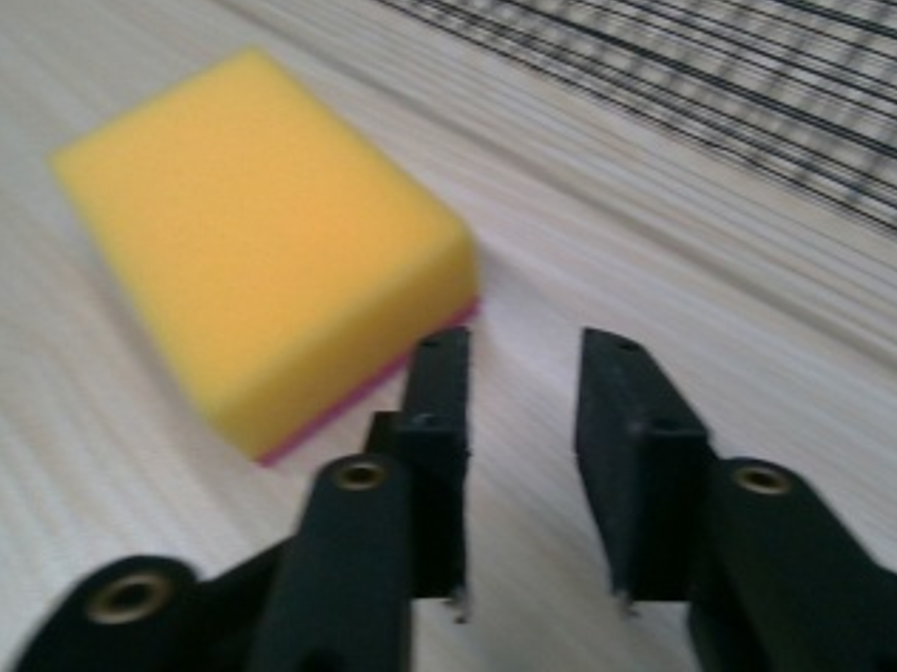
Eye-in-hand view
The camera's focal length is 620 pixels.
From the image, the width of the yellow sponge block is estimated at 67 mm.
